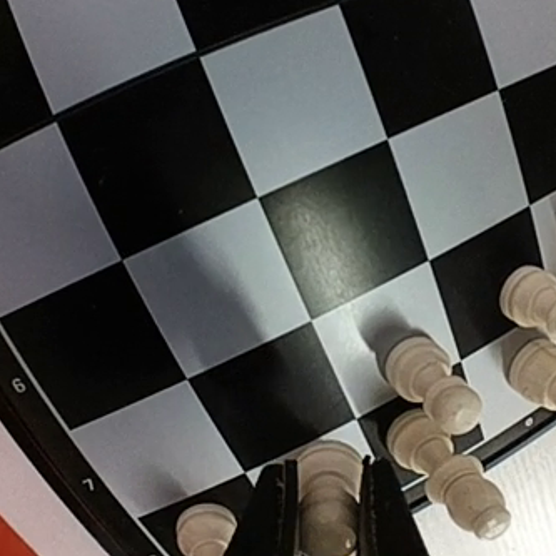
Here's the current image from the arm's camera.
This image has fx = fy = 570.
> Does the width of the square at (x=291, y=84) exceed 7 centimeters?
No
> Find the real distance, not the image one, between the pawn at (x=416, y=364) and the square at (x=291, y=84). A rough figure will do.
About 7 centimeters
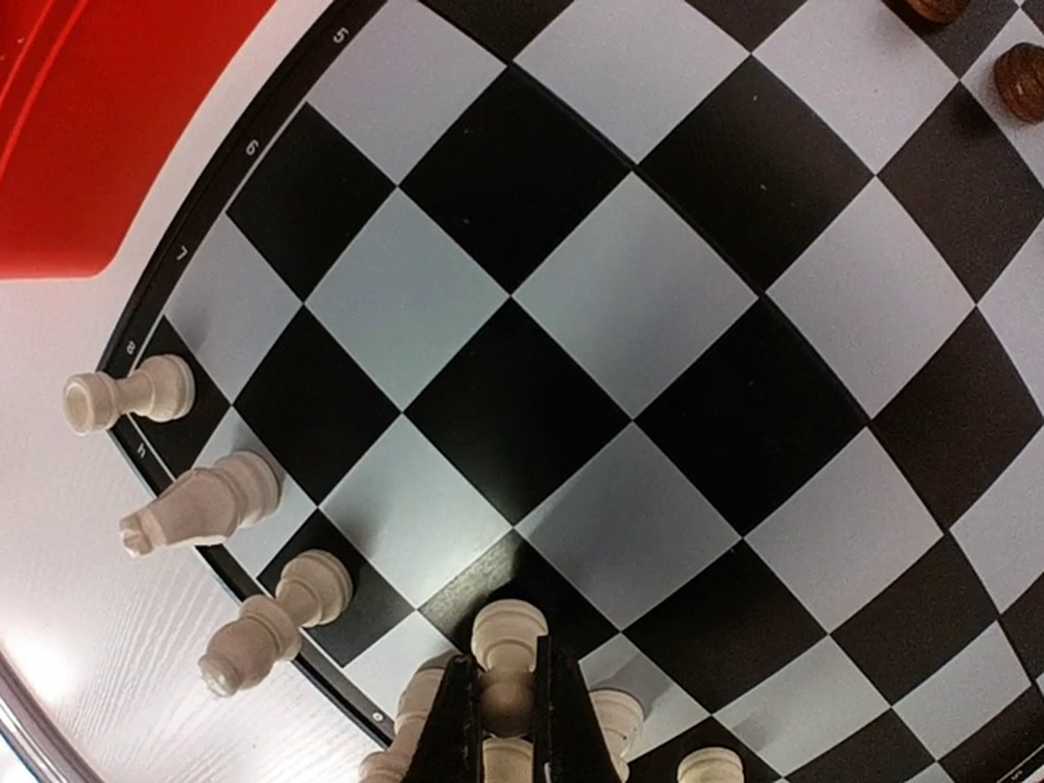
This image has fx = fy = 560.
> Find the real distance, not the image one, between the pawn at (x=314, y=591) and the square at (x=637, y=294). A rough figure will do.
About 9 centimeters
